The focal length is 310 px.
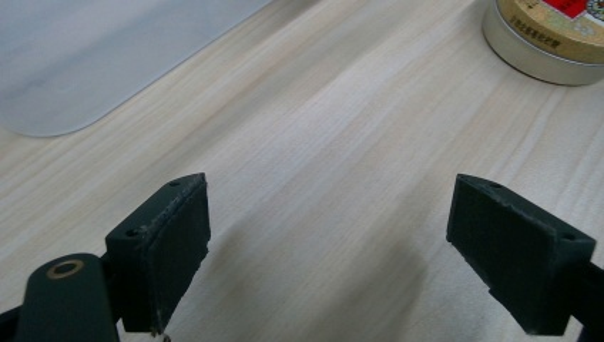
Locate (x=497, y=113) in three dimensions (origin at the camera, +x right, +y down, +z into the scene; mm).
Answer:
(91, -26, 141)

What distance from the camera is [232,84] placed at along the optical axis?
0.145m

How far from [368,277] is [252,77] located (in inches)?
4.01

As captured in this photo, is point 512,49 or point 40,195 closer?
point 40,195

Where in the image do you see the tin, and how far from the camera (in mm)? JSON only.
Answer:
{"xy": [547, 39], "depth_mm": 134}

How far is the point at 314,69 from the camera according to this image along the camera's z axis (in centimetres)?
15.0

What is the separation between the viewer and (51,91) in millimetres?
139

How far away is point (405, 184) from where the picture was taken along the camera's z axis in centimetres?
12.5

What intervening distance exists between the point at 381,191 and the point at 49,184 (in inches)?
5.16

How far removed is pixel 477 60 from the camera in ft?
0.511

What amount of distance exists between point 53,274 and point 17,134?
10.8cm

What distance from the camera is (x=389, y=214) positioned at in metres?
0.119

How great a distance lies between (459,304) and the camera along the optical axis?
10.5cm

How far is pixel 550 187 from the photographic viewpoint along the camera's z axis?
0.412 feet

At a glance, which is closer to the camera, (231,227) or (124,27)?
(231,227)

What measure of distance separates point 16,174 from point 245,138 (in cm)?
9.2

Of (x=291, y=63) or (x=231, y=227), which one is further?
(x=291, y=63)

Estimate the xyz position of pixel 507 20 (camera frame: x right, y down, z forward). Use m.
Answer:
(0.098, -0.071, 0.144)
